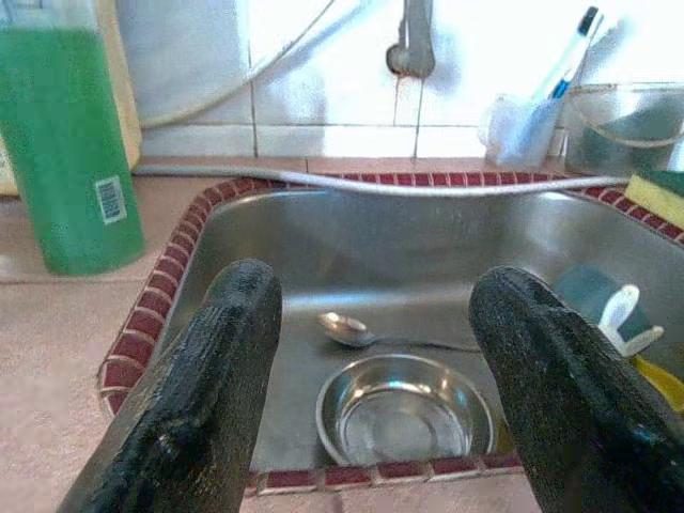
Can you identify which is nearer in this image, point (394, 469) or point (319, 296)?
point (394, 469)

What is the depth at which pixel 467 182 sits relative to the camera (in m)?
0.47

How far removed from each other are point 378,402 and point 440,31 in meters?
0.39

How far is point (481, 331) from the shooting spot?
101 millimetres

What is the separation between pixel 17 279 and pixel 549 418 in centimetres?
29.4

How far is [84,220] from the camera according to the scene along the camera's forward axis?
0.816ft

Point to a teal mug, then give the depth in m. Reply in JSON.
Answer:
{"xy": [599, 304], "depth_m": 0.320}

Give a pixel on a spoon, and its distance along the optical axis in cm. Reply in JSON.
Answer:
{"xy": [353, 332], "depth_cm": 46.5}

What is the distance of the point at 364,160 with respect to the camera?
0.51 metres

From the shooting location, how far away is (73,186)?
0.783 ft

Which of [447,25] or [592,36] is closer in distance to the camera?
[592,36]

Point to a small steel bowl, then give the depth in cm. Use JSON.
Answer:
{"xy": [403, 412], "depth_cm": 39.5}

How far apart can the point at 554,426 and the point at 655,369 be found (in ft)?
1.17

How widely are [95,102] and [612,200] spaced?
0.45 metres

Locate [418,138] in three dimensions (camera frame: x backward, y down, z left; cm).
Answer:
(-51.8, -13.9, -8.8)

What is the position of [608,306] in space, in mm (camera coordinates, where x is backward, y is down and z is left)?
(-318, 39, -195)

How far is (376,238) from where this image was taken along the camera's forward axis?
1.545ft

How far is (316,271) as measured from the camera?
47.4 centimetres

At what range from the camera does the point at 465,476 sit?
0.15 metres

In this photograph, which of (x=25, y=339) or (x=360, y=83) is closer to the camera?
(x=25, y=339)
